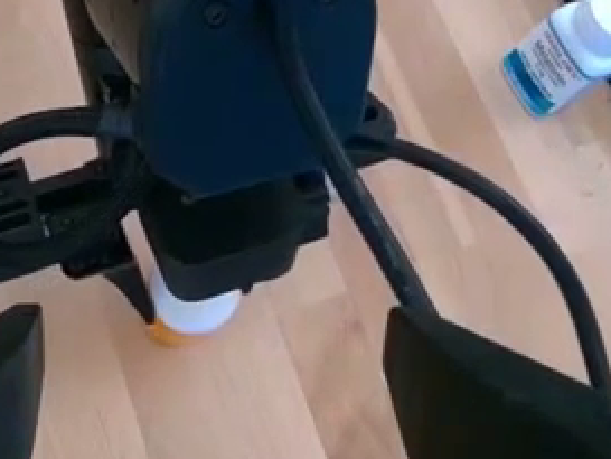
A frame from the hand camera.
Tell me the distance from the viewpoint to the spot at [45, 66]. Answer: 0.424 m
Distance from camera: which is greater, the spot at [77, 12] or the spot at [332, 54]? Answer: The spot at [77, 12]
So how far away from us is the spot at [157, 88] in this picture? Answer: 0.161 m
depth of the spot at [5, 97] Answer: 0.409 m
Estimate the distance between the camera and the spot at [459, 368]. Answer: 0.090 m
